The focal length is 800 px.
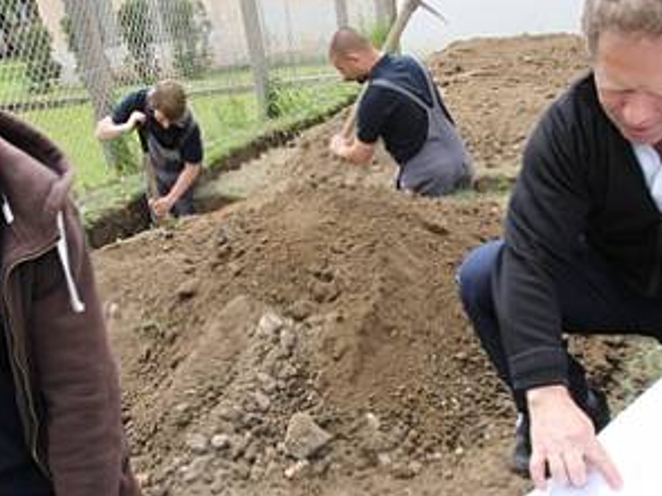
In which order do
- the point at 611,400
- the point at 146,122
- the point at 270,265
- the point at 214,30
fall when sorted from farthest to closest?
1. the point at 214,30
2. the point at 146,122
3. the point at 270,265
4. the point at 611,400

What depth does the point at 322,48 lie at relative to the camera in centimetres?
1179

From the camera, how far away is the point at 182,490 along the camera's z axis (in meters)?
2.28

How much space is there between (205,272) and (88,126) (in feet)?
10.8

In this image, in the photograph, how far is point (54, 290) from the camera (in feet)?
4.97

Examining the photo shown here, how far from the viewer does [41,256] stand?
147 cm

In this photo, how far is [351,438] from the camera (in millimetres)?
2371

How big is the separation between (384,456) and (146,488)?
2.32 ft

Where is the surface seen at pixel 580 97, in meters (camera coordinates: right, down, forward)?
(0.53, -0.32, 1.75)

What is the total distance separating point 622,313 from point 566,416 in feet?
1.89

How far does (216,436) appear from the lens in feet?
7.87

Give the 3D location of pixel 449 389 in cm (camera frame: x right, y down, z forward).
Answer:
(37, 44, 251)

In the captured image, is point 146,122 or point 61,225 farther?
point 146,122

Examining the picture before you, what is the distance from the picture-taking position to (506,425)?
2.39 meters

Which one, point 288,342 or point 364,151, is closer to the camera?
point 288,342

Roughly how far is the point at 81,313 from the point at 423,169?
3.15 metres

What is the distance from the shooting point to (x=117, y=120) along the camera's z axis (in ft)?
17.4

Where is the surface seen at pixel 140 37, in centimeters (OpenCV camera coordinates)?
(-175, -192, 732)

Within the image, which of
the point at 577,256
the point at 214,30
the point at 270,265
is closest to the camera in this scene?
the point at 577,256

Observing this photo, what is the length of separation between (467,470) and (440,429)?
18cm

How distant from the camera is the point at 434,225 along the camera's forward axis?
330cm

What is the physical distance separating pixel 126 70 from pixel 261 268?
457 cm

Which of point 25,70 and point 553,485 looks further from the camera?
point 25,70
